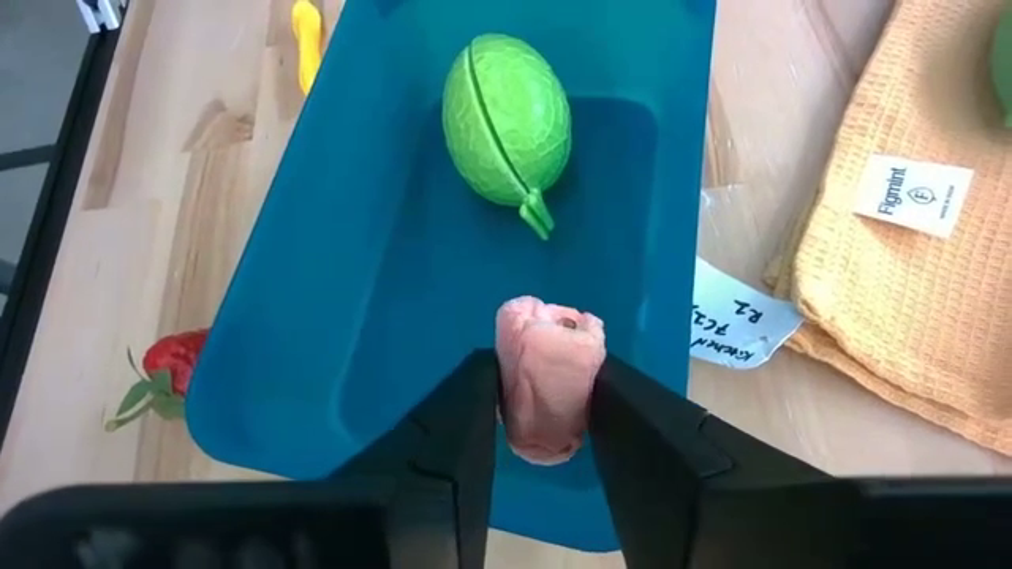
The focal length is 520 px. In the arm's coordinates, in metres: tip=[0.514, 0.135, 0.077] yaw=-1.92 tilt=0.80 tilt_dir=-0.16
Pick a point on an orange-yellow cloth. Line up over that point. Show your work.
Orange-yellow cloth: pixel (900, 301)
Going straight down, the gripper lands at: (553, 370)
Offset right in the picture ≈ 0.110 m
Offset up in the picture ≈ 0.037 m
Picture right, in the arm's axes = (cos(yaw), sin(yaw)) = (cos(-1.92), sin(-1.92)) = (-0.342, -0.940)
Picture up, in the arm's axes = (-sin(yaw), cos(yaw)) = (0.940, -0.342)
Move = offset right × picture right + offset up × picture up = 0.110 × (-0.342, -0.940) + 0.037 × (0.940, -0.342) = (-0.003, -0.116) m
Goal = tip + move = (0.514, 0.135) + (-0.003, -0.116) = (0.511, 0.019) m
Length of the move = √((-0.003)² + (-0.116)²) = 0.116 m
Lined up already (within 0.02 m)? 0.116 ≥ 0.02, so no
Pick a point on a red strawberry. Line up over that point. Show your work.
Red strawberry: pixel (166, 362)
Going straight down, the gripper lands at: (553, 370)
Offset right in the picture ≈ -0.142 m
Offset up in the picture ≈ 0.021 m
Picture right, in the arm's axes = (cos(yaw), sin(yaw)) = (cos(-1.92), sin(-1.92)) = (-0.342, -0.940)
Picture up, in the arm's axes = (-sin(yaw), cos(yaw)) = (0.940, -0.342)
Move = offset right × picture right + offset up × picture up = -0.142 × (-0.342, -0.940) + 0.021 × (0.940, -0.342) = (0.068, 0.126) m
Goal = tip + move = (0.514, 0.135) + (0.068, 0.126) = (0.582, 0.261) m
Length of the move = √(0.068² + 0.126²) = 0.143 m
Lined up already (within 0.02 m)? 0.143 ≥ 0.02, so no
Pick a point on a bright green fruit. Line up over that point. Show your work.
Bright green fruit: pixel (506, 116)
Going straight down, the gripper lands at: (553, 370)
Offset right in the picture ≈ -0.017 m
Offset up in the picture ≈ 0.098 m
Picture right, in the arm's axes = (cos(yaw), sin(yaw)) = (cos(-1.92), sin(-1.92)) = (-0.342, -0.940)
Picture up, in the arm's axes = (-sin(yaw), cos(yaw)) = (0.940, -0.342)
Move = offset right × picture right + offset up × picture up = -0.017 × (-0.342, -0.940) + 0.098 × (0.940, -0.342) = (0.098, -0.018) m
Goal = tip + move = (0.514, 0.135) + (0.098, -0.018) = (0.612, 0.117) m
Length of the move = √(0.098² + (-0.018)²) = 0.100 m
Lined up already (within 0.02 m)? 0.100 ≥ 0.02, so no
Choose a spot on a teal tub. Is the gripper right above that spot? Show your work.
Teal tub: pixel (315, 316)
Going straight down, the gripper lands at: (553, 370)
Offset right in the picture ≈ -0.087 m
Offset up in the picture ≈ 0.035 m
Picture right, in the arm's axes = (cos(yaw), sin(yaw)) = (cos(-1.92), sin(-1.92)) = (-0.342, -0.940)
Picture up, in the arm's axes = (-sin(yaw), cos(yaw)) = (0.940, -0.342)
Move = offset right × picture right + offset up × picture up = -0.087 × (-0.342, -0.940) + 0.035 × (0.940, -0.342) = (0.063, 0.070) m
Goal = tip + move = (0.514, 0.135) + (0.063, 0.070) = (0.577, 0.205) m
Length of the move = √(0.063² + 0.070²) = 0.094 m
Lined up (within 0.02 m)? 0.094 ≥ 0.02, so no
